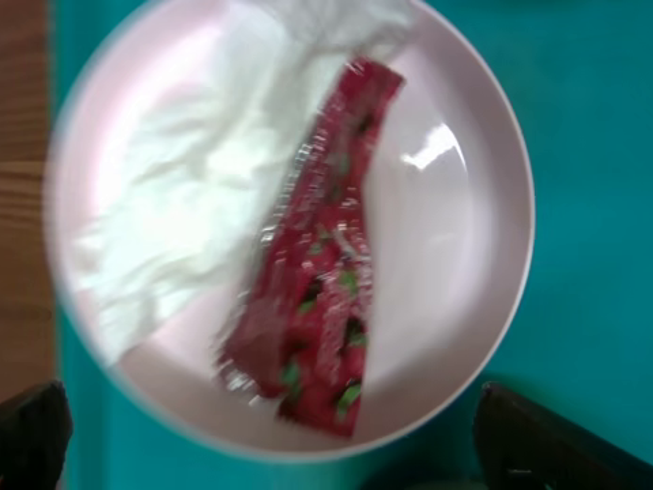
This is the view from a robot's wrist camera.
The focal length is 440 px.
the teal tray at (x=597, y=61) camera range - 15.6 cm
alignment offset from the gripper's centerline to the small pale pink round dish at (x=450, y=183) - right by 6.9 cm, up by 2.2 cm
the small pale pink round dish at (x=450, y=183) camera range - 16.8 cm
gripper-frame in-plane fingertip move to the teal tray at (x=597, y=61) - right by 11.7 cm, up by 6.5 cm
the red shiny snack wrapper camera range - 16.6 cm
